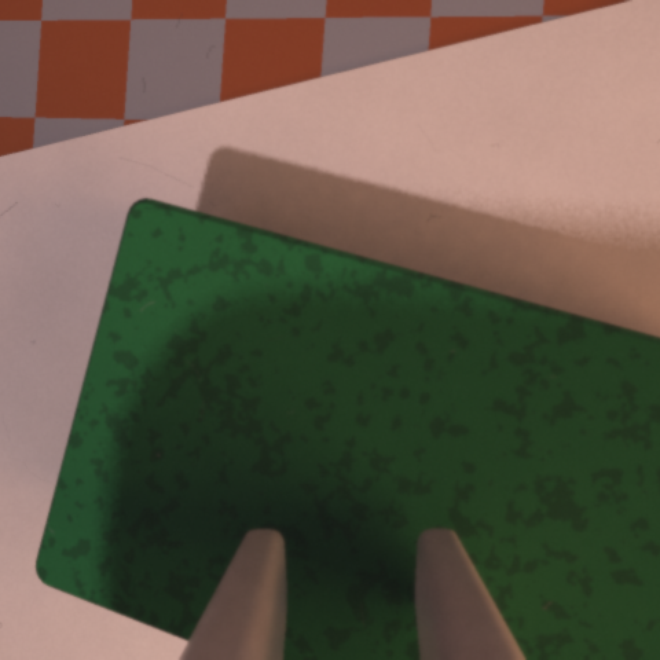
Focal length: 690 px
Tool tip up/down in camera frame to the sponge: up
fingertips to the spot at pixel 601,404 (metres): 0.042
the spot at pixel 400,473 relative to gripper (metres; positive means left and down and forward): -0.007, -0.009, 0.010
the spot at pixel 283,228 distance from fingertips (metres): 0.067
fingertips to the sponge along approach axis (metres): 0.012
